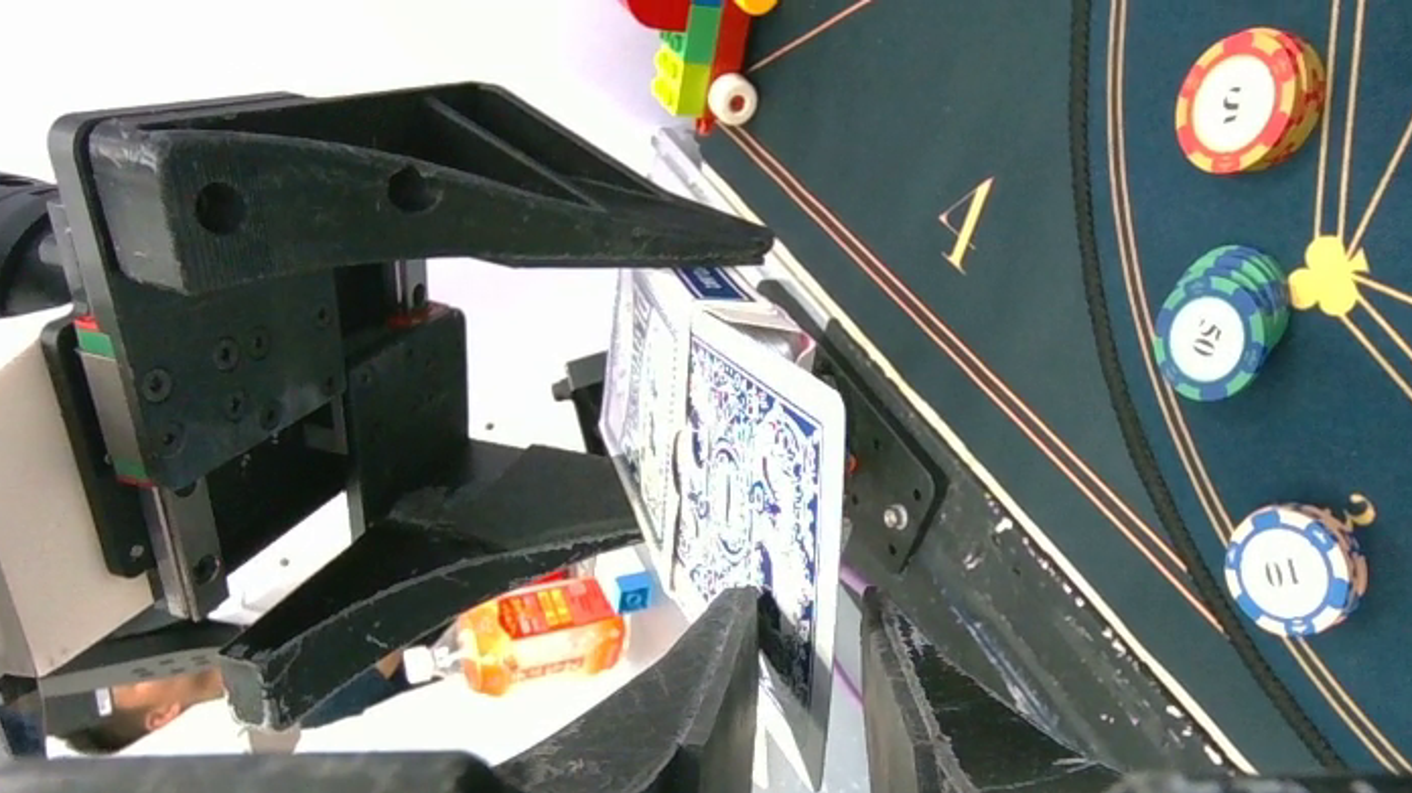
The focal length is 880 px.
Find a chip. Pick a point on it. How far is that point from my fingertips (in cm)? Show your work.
Where the fingertips would meet: at (806, 654), depth ≈ 14.8 cm
Chip: at (1293, 568), depth ≈ 27.2 cm
Ahead = object depth − fingertip depth = 27.2 − 14.8 = 12.4 cm
Right of the fingertips ≈ 15.0 cm
Down from the fingertips ≈ -0.4 cm
Straight-line distance = √(ahead² + right² + down²) = √(12.4² + 15.0² + (-0.4)²) = 19.5 cm
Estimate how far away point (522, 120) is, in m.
0.204
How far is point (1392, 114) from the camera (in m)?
0.242
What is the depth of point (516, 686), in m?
0.837
